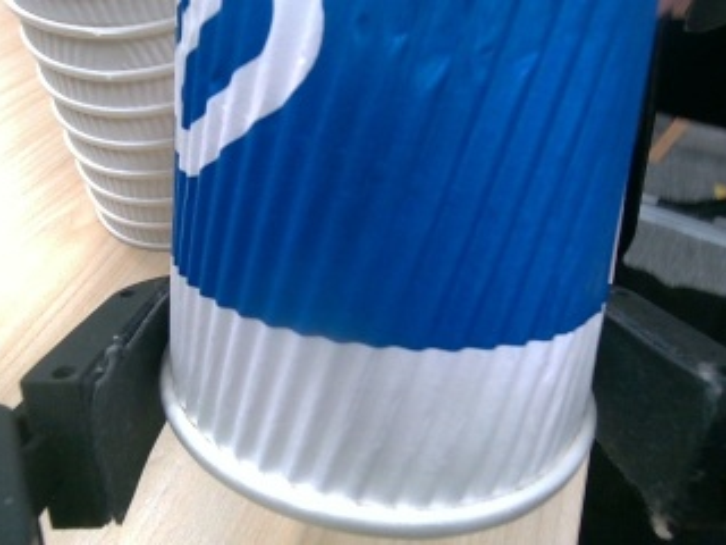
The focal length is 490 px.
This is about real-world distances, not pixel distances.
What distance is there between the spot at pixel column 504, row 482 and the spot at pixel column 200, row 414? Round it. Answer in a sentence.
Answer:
Between the spot at pixel column 504, row 482 and the spot at pixel column 200, row 414, the distance is 4 centimetres.
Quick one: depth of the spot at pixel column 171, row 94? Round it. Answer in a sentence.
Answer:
Looking through the camera, the spot at pixel column 171, row 94 is about 17 centimetres away.
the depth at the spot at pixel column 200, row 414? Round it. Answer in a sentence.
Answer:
The camera is separated from the spot at pixel column 200, row 414 by 7 centimetres.
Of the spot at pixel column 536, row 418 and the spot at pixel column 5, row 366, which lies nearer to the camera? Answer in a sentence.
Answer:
Of the spot at pixel column 536, row 418 and the spot at pixel column 5, row 366, the camera is closer to the spot at pixel column 536, row 418.
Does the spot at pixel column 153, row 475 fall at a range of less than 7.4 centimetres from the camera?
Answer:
nope
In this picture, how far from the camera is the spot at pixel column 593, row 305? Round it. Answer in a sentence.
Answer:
The distance from the camera to the spot at pixel column 593, row 305 is 6 centimetres.
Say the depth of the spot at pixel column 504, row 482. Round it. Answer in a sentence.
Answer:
The spot at pixel column 504, row 482 lies at roughly 7 centimetres from the camera.
